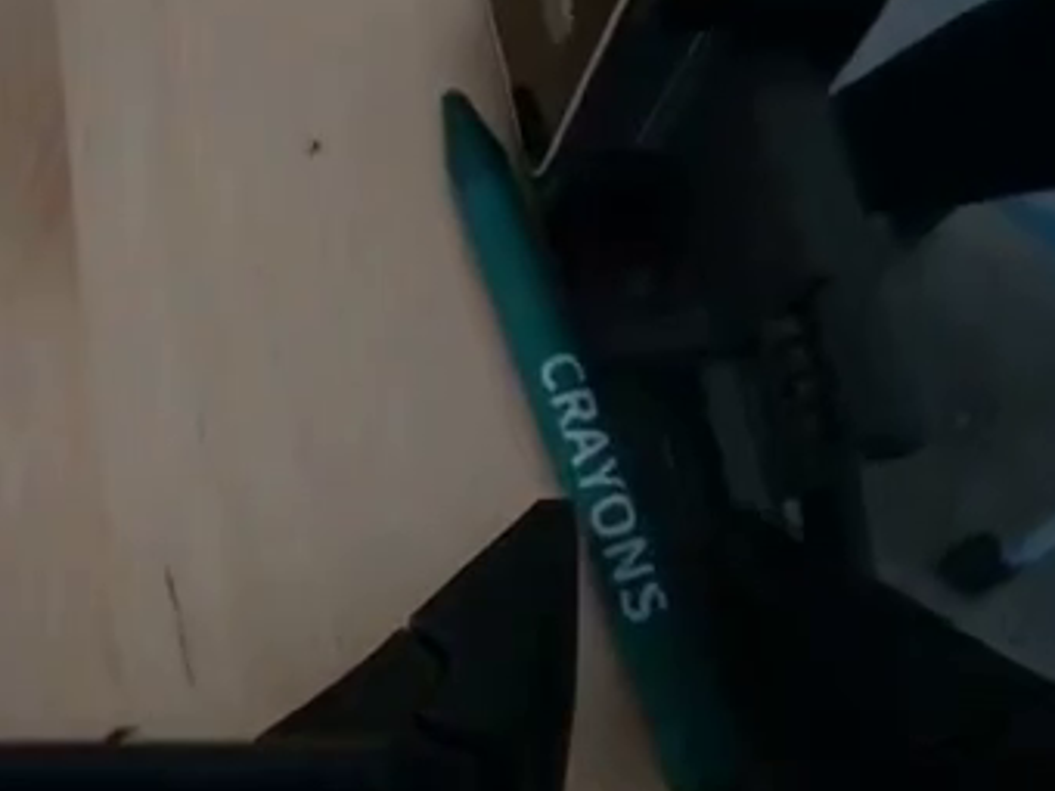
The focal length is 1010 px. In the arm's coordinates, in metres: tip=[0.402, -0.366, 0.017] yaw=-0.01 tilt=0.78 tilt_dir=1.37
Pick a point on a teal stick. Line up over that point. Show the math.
Teal stick: at (646, 609)
Going straight down, the gripper lands at: (659, 561)
Error right in the image ~ -0.002 m
Error up in the image ~ -0.005 m
Image right, in the arm's axes = (cos(yaw), sin(yaw)) = (cos(-0.01), sin(-0.01)) = (1.000, -0.010)
Image up, in the arm's axes = (-sin(yaw), cos(yaw)) = (0.010, 1.000)
Move = error right * image right + error up * image up = -0.002 * (1.000, -0.010) + (-0.005) * (0.010, 1.000) = (-0.002, -0.005) m
New position = tip + move = (0.402, -0.366) + (-0.002, -0.005) = (0.400, -0.371) m
Distance to move = sqrt((-0.002)**2 + (-0.005)**2) = 0.005 m
Lined up to begin with (within 0.02 m)? 0.005 < 0.02, so yes
